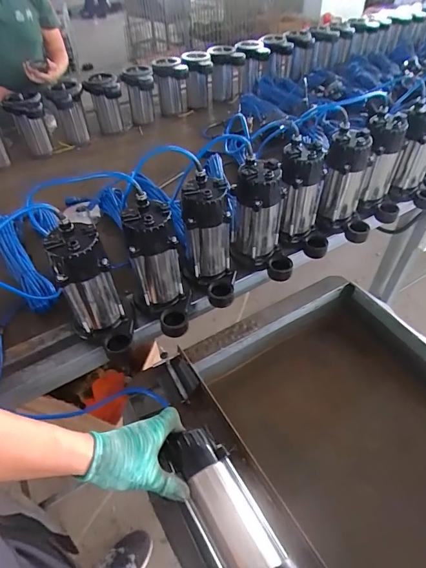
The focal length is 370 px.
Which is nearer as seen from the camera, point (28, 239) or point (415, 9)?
point (28, 239)

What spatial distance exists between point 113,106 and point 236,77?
57.4cm

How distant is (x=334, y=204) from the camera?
3.106 ft

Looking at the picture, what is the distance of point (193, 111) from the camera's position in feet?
5.007

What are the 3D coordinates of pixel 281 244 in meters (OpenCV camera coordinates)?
(0.169, -0.099, 0.917)

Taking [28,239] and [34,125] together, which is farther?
[34,125]

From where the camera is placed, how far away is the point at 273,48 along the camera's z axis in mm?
1567

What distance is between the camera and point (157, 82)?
1481mm

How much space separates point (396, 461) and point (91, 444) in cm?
59.3

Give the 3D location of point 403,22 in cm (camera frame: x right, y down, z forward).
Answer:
(100.5, -137.6, 194.5)

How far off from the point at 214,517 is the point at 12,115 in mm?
1322

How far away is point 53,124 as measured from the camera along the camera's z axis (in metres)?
1.496

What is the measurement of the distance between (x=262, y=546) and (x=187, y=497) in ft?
0.347

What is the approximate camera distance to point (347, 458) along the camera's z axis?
0.736 metres

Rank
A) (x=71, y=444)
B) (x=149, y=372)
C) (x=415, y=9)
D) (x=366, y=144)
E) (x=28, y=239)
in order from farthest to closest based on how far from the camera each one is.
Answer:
(x=415, y=9)
(x=28, y=239)
(x=366, y=144)
(x=149, y=372)
(x=71, y=444)

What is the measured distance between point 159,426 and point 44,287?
45.3 cm

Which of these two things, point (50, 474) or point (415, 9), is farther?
point (415, 9)

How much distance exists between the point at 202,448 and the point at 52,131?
143.2cm

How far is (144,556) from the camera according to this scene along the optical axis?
1116mm

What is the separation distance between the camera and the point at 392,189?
3.346ft

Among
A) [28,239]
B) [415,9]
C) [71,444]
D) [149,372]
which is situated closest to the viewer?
[71,444]

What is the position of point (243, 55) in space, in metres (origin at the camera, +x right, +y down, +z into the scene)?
(0.120, -0.917, 1.479)

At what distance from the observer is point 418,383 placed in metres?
0.730
